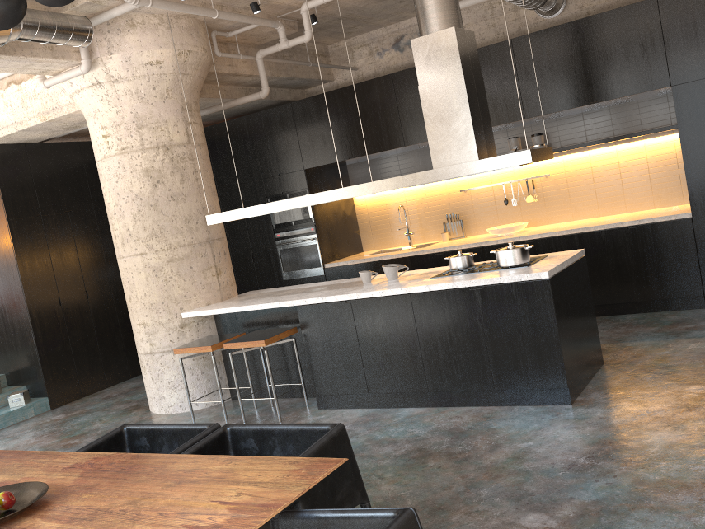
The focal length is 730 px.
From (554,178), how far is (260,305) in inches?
162

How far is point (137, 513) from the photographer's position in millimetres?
2554

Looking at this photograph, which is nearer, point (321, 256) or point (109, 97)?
point (109, 97)

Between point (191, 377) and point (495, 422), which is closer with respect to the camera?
point (495, 422)

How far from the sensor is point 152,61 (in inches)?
262

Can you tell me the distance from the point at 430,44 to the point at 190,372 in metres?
3.77

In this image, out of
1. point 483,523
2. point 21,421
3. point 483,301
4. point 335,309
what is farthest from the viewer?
point 21,421

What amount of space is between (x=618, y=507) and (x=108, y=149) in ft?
17.8

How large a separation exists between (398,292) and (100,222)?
5.08 meters

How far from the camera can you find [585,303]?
18.4 ft

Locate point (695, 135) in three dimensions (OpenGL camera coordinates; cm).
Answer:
(324, 122, -678)

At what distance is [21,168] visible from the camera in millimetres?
8388

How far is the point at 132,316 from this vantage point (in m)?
7.19

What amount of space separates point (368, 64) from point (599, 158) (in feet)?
10.7

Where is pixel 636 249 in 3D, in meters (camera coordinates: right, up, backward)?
(2.85, 0.15, -7.24)

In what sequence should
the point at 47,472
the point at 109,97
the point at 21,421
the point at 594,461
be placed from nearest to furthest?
1. the point at 47,472
2. the point at 594,461
3. the point at 109,97
4. the point at 21,421

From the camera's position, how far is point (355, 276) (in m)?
9.05

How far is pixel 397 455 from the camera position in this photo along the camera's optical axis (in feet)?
15.6

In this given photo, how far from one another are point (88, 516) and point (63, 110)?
5.50m

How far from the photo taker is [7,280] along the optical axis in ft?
27.5

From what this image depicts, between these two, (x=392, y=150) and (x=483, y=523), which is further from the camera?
(x=392, y=150)

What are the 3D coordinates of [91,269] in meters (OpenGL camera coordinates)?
(-3.18, -0.06, -9.02)

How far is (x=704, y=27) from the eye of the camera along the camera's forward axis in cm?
658
